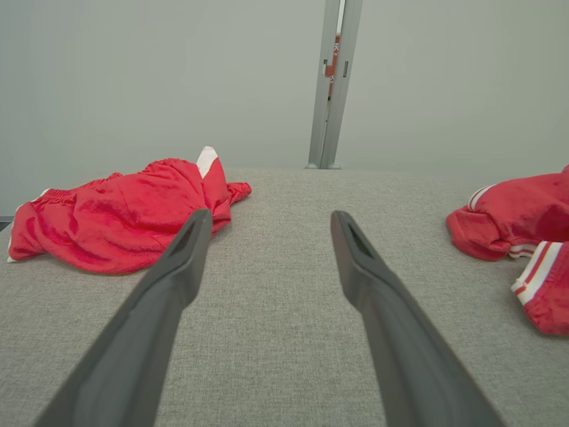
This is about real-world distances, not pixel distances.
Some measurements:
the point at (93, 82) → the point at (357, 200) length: 64.4 cm
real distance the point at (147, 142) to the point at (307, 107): 41.1 cm
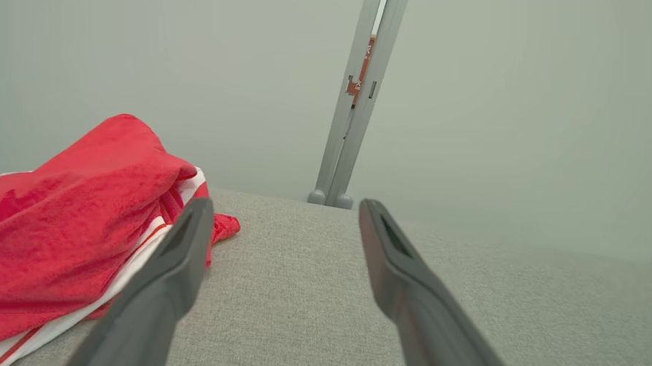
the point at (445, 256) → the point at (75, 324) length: 38.0 cm
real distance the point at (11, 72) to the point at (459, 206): 99.1 cm
